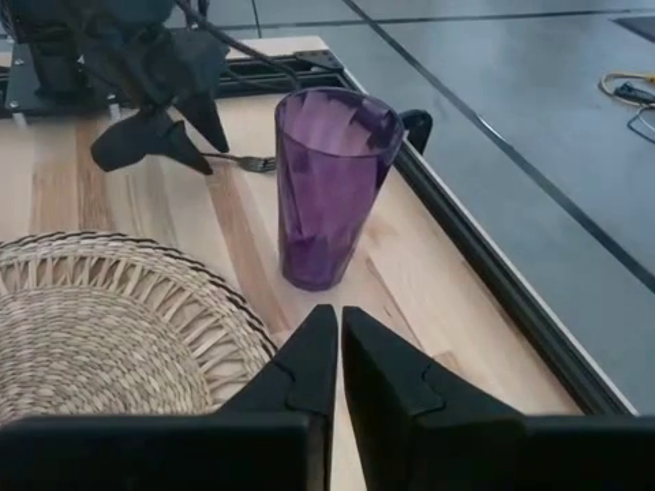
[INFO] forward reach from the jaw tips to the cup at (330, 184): 20 cm
